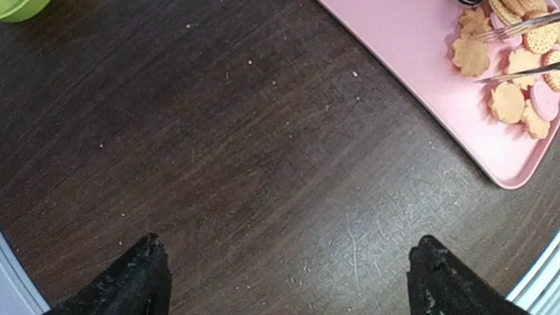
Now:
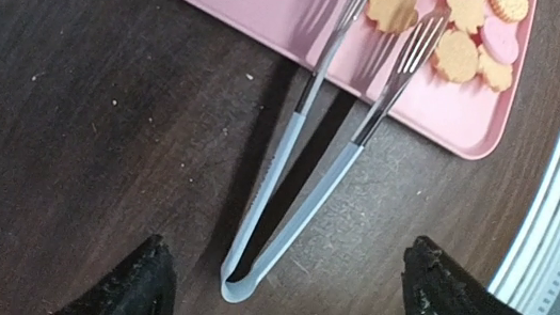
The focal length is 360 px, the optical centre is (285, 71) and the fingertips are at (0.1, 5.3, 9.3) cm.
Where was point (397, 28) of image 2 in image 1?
[468, 71]
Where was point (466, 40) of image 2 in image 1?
[517, 92]
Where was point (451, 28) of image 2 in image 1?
[508, 81]
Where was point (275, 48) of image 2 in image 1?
[379, 59]
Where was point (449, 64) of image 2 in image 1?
[501, 107]
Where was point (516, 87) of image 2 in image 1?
[551, 141]
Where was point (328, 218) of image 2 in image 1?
[382, 199]
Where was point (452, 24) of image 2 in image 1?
[509, 78]
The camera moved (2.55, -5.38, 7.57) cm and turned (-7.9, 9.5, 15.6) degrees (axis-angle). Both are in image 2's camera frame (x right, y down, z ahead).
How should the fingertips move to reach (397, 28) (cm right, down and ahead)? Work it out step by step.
In image 1: (468, 71)
Lens distortion: too large to triangulate
Depth ≈ 24.7 cm
Right of the camera ≈ 8.0 cm
Down from the camera ≈ -3.1 cm
From the fingertips = (right, down, depth) − fingertips = (8.0, -3.1, 24.7) − (0.1, 5.3, 9.3) = (7.9, -8.4, 15.4) cm
If I closed now, would that point be between the fingertips? no
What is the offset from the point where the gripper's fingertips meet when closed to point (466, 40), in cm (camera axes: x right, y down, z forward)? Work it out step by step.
In image 1: (517, 92)
Lens distortion: too large to triangulate
Depth ≈ 25.6 cm
Right of the camera ≈ 14.1 cm
Down from the camera ≈ -2.5 cm
From the fingertips = (right, down, depth) − fingertips = (14.1, -2.5, 25.6) − (0.1, 5.3, 9.3) = (14.0, -7.8, 16.3) cm
If I closed now, would that point be between the fingertips? no
